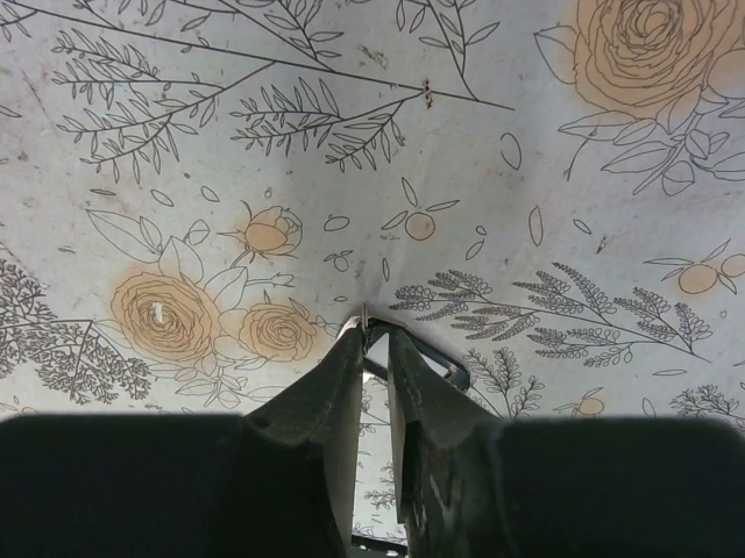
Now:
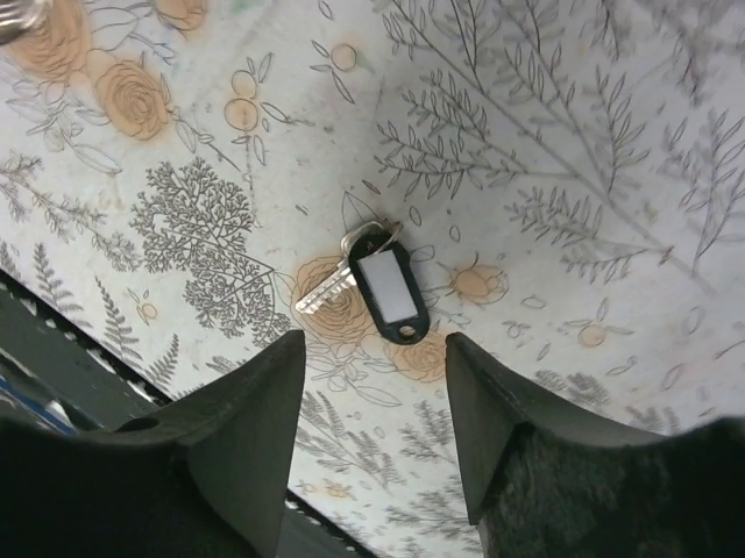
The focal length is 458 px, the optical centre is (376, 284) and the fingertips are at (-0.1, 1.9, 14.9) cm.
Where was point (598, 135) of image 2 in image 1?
[258, 4]
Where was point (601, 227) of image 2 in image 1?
[338, 103]
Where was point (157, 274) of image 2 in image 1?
[9, 377]
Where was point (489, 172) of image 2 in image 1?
[190, 111]
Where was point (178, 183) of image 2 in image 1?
out of view
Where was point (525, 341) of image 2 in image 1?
[359, 268]
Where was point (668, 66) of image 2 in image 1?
out of view
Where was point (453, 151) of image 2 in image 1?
[141, 110]
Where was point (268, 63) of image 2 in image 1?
out of view
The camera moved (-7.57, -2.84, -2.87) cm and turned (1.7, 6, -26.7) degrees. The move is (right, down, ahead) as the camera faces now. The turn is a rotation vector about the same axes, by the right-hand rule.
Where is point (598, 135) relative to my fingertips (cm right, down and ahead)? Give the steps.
In image 1: (258, 4)
Lens distortion: small
Corrected for the turn = (258, 4) rotated by (-1.7, -6, 26.7) degrees = (347, -16)
Shift in x = 347 - 598 = -251 px
Pixels from centre = 347 - 376 = -29 px
Depth = (focal length · move right - pixels from centre · move ahead) / shift = (458 · (-7.57) - (-29) · (-2.87)) / (-251) = (-3467.06 - 83.23) / (-251) = -3550.29 / (-251) = 14.1 cm
Right of the camera = (x - centre x) · depth / focal length = (598 - 376) · 14.1 / 458 = 6.8 cm
Down from the camera = (y - centre y) · depth / focal length = (135 - 284) · 14.1 / 458 = -4.6 cm
Offset = (right, down, depth) - fingertips = (6.8, -4.6, 14.1) - (-0.1, 1.9, 14.9) = (6.9, -6.5, -0.8) cm
Between the fingers? no
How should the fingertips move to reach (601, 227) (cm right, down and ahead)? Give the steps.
In image 1: (338, 103)
Lens distortion: small
Corrected for the turn = (338, 103) rotated by (-1.7, -6, 26.7) degrees = (374, 109)
Shift in x = 374 - 601 = -227 px
Pixels from centre = 374 - 376 = -2 px
Depth = (focal length · move right - pixels from centre · move ahead) / shift = (458 · (-7.57) - (-2) · (-2.87)) / (-227) = (-3467.06 - 5.74) / (-227) = -3472.8 / (-227) = 15.3 cm
Right of the camera = (x - centre x) · depth / focal length = (601 - 376) · 15.3 / 458 = 7.5 cm
Down from the camera = (y - centre y) · depth / focal length = (227 - 284) · 15.3 / 458 = -1.9 cm
Offset = (right, down, depth) - fingertips = (7.5, -1.9, 15.3) - (-0.1, 1.9, 14.9) = (7.6, -3.8, 0.4) cm
Between the fingers? no
